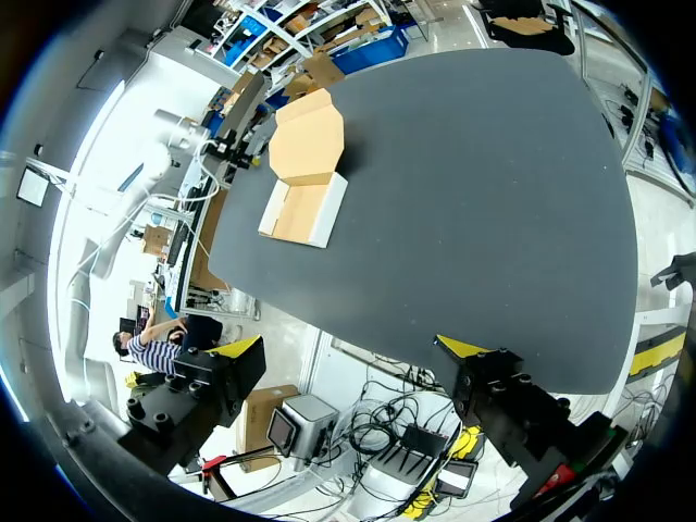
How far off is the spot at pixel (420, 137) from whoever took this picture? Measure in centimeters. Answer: 35.4 cm
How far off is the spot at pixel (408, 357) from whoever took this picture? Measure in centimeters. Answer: 28.7 cm
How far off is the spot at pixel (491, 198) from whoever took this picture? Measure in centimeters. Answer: 26.5 cm
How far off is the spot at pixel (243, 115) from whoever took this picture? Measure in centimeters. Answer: 177.7 cm
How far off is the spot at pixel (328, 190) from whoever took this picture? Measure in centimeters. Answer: 40.0 cm
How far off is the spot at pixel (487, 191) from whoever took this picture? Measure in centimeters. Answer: 26.9 cm
